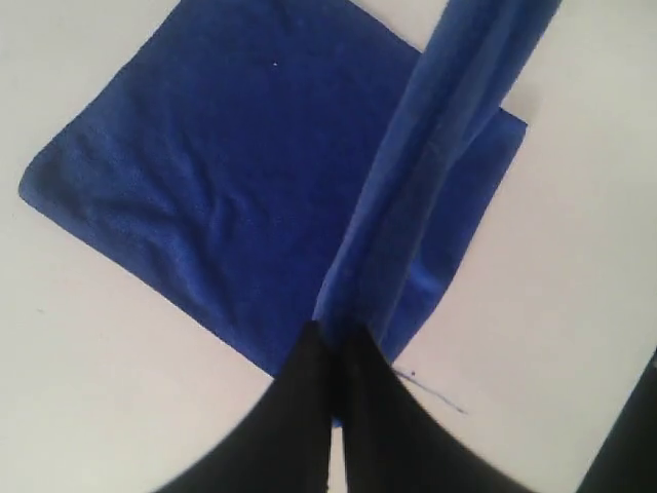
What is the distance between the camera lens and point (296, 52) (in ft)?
1.382

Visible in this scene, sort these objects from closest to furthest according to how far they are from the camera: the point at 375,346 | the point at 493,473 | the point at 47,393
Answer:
the point at 493,473 → the point at 375,346 → the point at 47,393

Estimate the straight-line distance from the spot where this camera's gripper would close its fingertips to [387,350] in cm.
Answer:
28.9

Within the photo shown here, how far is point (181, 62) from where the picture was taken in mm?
406

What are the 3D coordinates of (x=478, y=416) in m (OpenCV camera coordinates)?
(0.119, 0.150, 0.398)

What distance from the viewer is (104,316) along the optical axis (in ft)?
1.230

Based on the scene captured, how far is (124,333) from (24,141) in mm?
162

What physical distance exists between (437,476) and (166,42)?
41.4 cm

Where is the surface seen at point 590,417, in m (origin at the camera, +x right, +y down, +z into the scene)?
(0.211, 0.155, 0.408)

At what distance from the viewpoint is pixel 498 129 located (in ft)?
1.445

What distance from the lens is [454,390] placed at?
1.310 feet

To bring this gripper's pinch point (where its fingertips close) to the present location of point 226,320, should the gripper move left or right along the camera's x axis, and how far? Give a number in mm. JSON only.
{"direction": "left", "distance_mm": 76}

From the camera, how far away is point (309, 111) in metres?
0.412

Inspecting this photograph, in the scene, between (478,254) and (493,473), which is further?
(478,254)

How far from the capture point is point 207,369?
1.239 ft

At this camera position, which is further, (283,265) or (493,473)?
(283,265)

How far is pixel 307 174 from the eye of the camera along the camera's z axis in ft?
1.318

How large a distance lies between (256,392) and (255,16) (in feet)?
0.989

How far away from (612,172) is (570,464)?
249 millimetres

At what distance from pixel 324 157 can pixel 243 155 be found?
2.53 inches

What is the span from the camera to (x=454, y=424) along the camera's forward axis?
1.291ft

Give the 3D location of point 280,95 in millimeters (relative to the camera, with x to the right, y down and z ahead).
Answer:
(-38, -105, 412)

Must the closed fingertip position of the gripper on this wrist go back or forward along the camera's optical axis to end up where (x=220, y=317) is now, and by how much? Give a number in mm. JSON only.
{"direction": "forward", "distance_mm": 257}

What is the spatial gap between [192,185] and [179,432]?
0.593 feet

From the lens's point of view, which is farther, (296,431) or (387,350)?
(387,350)

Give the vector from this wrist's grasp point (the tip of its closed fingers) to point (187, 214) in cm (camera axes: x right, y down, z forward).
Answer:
(-10.6, -3.9, 26.1)

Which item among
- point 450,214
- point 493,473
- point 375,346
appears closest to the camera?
point 493,473
